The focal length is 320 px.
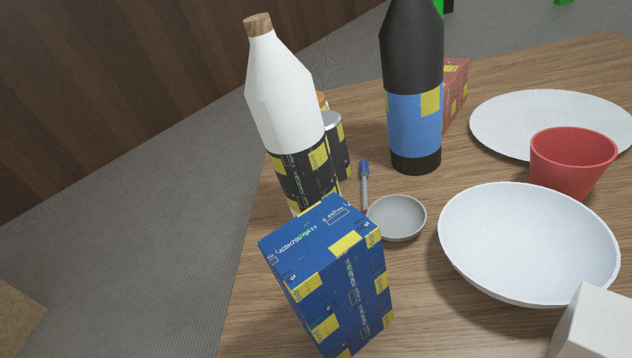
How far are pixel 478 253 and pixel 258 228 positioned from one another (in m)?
0.338

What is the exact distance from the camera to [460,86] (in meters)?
0.631

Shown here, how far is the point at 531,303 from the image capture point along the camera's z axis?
30.0cm

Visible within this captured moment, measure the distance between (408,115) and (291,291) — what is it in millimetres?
338

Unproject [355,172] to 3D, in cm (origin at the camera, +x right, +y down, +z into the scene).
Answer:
(7.5, -1.2, 59.5)

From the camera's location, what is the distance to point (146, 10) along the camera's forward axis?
2271mm

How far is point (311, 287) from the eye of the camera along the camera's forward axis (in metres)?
0.252

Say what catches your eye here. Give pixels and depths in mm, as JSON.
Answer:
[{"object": "cup", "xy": [570, 153], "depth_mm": 444}, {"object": "box", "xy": [332, 274], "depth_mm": 261}, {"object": "bowl", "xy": [527, 243], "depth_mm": 404}]

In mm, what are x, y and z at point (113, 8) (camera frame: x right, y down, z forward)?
(-1370, -1153, 2134)

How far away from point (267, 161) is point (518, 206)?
0.470m

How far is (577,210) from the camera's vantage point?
37.2 centimetres

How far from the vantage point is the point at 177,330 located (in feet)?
3.906

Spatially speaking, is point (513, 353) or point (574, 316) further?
point (513, 353)

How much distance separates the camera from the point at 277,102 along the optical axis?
0.364 metres

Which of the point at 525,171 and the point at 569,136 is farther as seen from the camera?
the point at 525,171

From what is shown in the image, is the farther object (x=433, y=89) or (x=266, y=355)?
(x=433, y=89)

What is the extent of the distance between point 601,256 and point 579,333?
148 millimetres

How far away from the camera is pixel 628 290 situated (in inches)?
13.41
